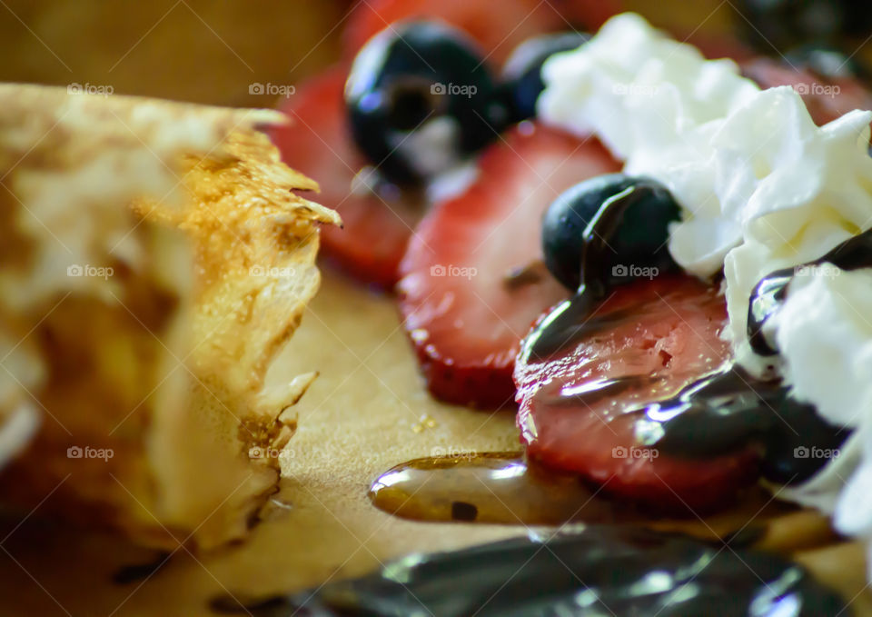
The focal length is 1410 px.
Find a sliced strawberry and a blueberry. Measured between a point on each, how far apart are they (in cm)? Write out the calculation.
Sliced strawberry: at (482, 259), depth ≈ 13.0 cm
Blueberry: at (421, 101), depth ≈ 14.6 cm
Difference in the image plane ≈ 1.8 cm
Depth difference = 14.6 - 13.0 = 1.6 cm
Total distance = sqrt(difference in the image plane^2 + depth difference^2) = sqrt(1.8^2 + 1.6^2) = 2.4 cm
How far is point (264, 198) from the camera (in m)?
0.11
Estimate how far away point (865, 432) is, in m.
0.10
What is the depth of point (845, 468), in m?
0.10
